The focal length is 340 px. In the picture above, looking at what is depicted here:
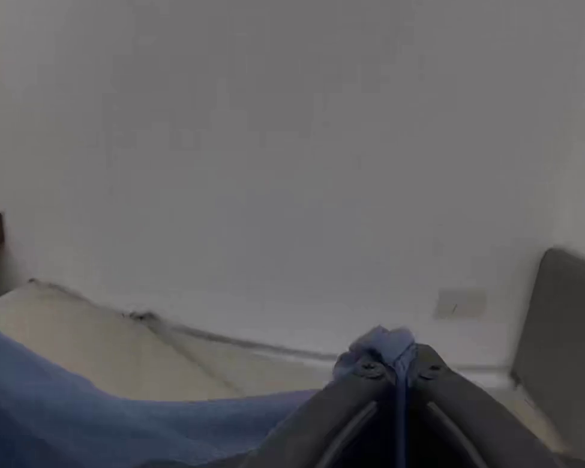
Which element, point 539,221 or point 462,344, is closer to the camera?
point 539,221

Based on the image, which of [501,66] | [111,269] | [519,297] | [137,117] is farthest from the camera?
[111,269]

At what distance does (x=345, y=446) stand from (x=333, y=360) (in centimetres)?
109.3

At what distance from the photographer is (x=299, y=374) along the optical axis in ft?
3.31

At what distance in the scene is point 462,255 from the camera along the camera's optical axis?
3.109 ft

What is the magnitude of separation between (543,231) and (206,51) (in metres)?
1.22

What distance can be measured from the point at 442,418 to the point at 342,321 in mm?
1043

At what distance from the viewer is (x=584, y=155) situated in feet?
2.42

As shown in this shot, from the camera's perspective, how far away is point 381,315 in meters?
1.05

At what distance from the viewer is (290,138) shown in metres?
0.97

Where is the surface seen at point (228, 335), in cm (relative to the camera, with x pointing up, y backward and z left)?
(-34.7, -117.3, 23.4)

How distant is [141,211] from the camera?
112.9cm

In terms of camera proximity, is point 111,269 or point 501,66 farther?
point 111,269

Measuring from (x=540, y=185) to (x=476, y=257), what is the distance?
12.44 inches

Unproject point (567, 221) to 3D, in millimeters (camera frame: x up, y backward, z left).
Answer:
(26, -815, -840)

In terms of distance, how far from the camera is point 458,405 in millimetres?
68

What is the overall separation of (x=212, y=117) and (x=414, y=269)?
0.77 metres

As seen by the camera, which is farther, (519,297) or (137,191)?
(137,191)

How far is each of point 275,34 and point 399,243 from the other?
73.4cm

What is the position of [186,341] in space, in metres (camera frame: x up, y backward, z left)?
(-0.357, -1.123, 0.374)

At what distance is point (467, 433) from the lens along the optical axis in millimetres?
59

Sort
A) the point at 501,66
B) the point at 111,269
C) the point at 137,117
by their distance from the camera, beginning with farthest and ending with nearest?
the point at 111,269 → the point at 137,117 → the point at 501,66

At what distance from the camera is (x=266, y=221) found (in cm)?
104.4
